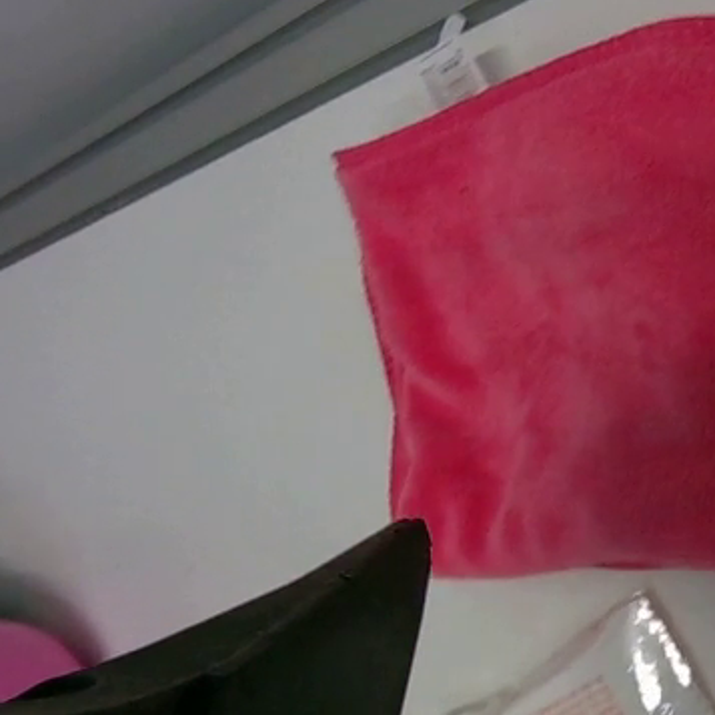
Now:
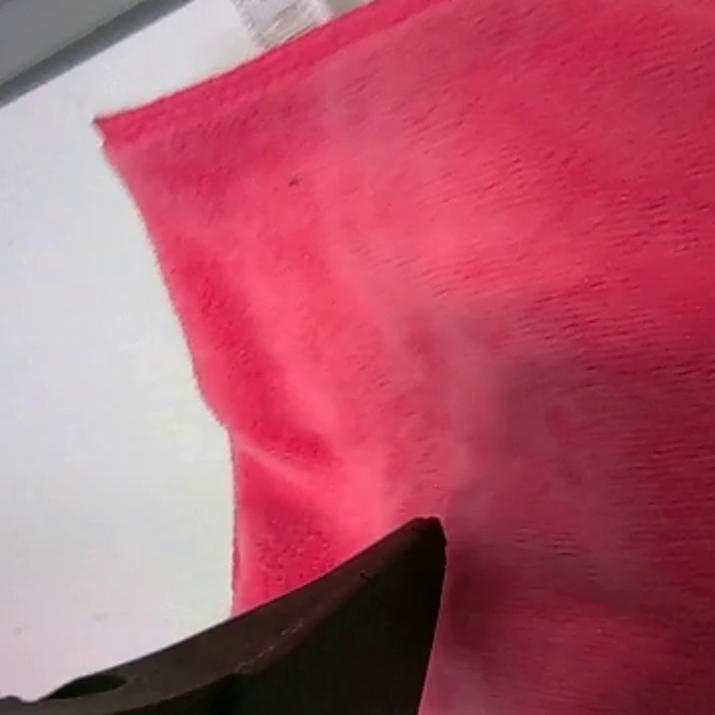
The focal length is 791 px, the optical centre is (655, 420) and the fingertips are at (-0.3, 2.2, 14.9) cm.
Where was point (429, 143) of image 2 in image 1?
[559, 161]
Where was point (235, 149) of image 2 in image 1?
[424, 170]
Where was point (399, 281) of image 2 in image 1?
[535, 256]
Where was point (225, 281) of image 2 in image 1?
[409, 259]
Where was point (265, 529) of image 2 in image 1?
[425, 435]
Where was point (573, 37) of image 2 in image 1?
[655, 90]
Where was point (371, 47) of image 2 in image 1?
[522, 101]
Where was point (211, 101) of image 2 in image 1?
[411, 139]
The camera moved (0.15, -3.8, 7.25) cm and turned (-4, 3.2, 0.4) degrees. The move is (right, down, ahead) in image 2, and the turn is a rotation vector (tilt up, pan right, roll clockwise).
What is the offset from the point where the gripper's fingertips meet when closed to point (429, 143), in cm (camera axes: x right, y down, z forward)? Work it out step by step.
Match in image 1: (559, 161)
Lens distortion: small
Corrected for the turn = (559, 161) rotated by (4, -3.2, -0.4) degrees = (509, 97)
Shift in x = 509 - 429 = 80 px
Pixels from centre = 509 - 655 = -146 px
Depth = (focal length · move right - pixels from centre · move ahead) / shift = (791 · 0.15 - (-146) · 7.25) / 80 = (118.65 - (-1058.5)) / 80 = 1177.15 / 80 = 14.7 cm
Right of the camera = (x - centre x) · depth / focal length = (429 - 655) · 14.7 / 791 = -4.2 cm
Down from the camera = (y - centre y) · depth / focal length = (143 - 420) · 14.7 / 791 = -5.1 cm
Offset = (right, down, depth) - fingertips = (-4.2, -5.1, 14.7) - (-0.3, 2.2, 14.9) = (-3.9, -7.3, -0.2) cm
Would the fingertips close on that exact spot? no
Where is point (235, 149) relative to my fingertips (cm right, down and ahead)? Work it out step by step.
Match in image 1: (424, 170)
Lens distortion: small
Corrected for the turn = (424, 170) rotated by (4, -3.2, -0.4) degrees = (367, 104)
Shift in x = 367 - 235 = 132 px
Pixels from centre = 367 - 655 = -288 px
Depth = (focal length · move right - pixels from centre · move ahead) / shift = (791 · 0.15 - (-288) · 7.25) / 132 = (118.65 - (-2088)) / 132 = 2206.65 / 132 = 16.7 cm
Right of the camera ≈ -9.0 cm
Down from the camera ≈ -5.8 cm
Offset = (right, down, depth) - fingertips = (-9.0, -5.8, 16.7) - (-0.3, 2.2, 14.9) = (-8.7, -8.0, 1.8) cm
Would the fingertips close on that exact spot? no
